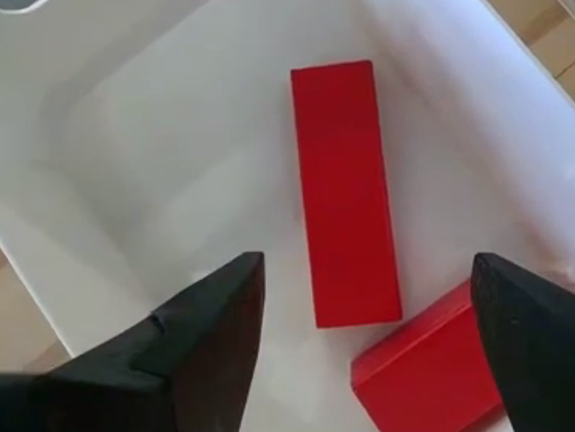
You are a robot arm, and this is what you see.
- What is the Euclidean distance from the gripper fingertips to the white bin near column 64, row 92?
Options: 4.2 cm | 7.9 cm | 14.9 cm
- 14.9 cm
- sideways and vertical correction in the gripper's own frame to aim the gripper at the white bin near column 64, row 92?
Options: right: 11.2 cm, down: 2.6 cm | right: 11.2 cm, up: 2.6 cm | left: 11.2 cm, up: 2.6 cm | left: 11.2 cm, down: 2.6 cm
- left: 11.2 cm, up: 2.6 cm
